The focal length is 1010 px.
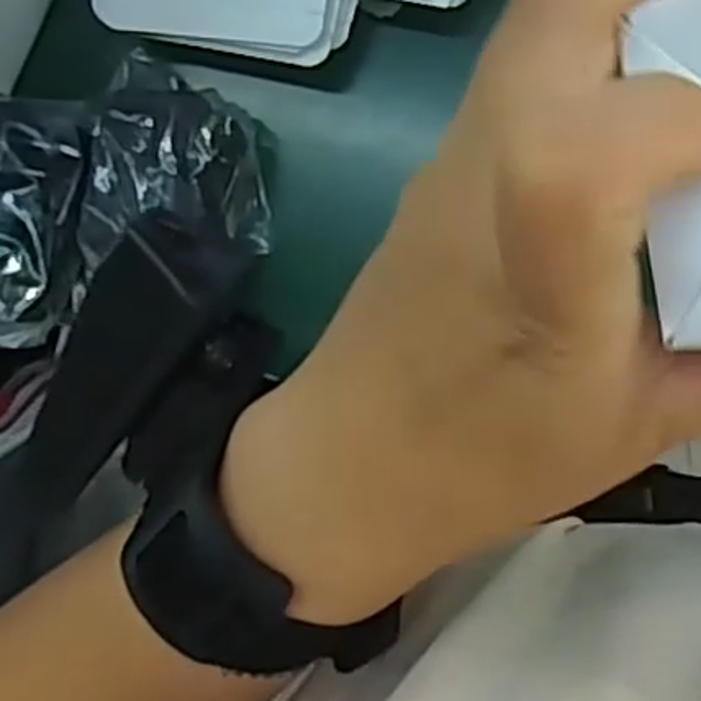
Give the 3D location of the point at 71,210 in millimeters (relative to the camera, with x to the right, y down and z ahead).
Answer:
(-120, -63, 463)

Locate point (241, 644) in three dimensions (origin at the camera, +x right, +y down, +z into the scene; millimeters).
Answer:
(-21, 59, 222)

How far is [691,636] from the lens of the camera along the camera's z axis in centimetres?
22.2

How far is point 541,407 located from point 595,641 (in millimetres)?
73

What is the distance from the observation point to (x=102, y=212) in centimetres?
45.2

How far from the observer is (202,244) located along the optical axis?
236 mm

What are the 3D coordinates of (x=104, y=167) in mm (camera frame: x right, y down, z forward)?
(-106, -81, 458)

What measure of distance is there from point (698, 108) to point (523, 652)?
12.6cm

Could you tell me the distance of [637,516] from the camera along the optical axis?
296 millimetres

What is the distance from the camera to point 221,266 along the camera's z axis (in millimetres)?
235

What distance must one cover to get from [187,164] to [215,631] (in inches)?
10.25

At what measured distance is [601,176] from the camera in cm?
12.9

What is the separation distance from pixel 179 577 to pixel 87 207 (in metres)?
0.274

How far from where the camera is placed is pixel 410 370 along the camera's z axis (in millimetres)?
183

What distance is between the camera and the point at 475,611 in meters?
0.239

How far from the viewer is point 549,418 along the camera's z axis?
0.171 metres

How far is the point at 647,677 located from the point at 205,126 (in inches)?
12.26
